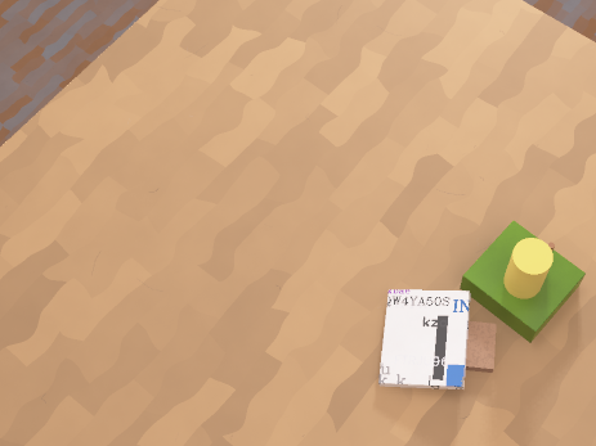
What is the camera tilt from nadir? approximately 27°
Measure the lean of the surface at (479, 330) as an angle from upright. approximately 90°
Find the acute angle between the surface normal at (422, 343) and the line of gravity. approximately 12°
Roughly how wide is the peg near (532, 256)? approximately 3.2 centimetres
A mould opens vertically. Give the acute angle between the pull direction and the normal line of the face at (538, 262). approximately 0°
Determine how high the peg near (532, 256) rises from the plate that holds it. approximately 5.1 centimetres
